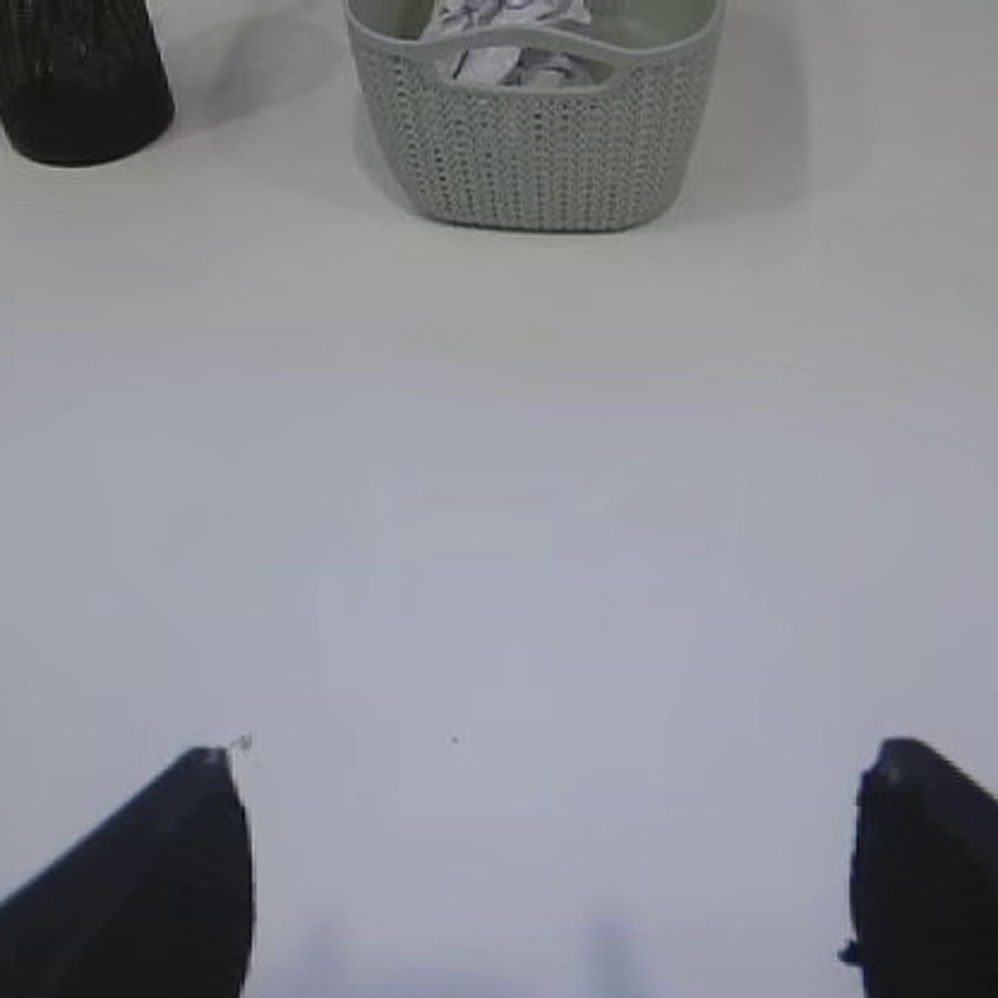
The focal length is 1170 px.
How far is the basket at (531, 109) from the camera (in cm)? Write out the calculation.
Physical size ~ 13.9 cm
Opposite edges: (368, 117), (701, 117)
Apparent size = 701 - 368 = 333 px
Depth = focal length * physical size / apparent size = 1170 * 13.9 / 333 = 48.8 cm
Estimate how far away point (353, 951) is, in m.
0.327
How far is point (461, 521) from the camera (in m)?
0.420
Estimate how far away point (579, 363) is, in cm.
46.9
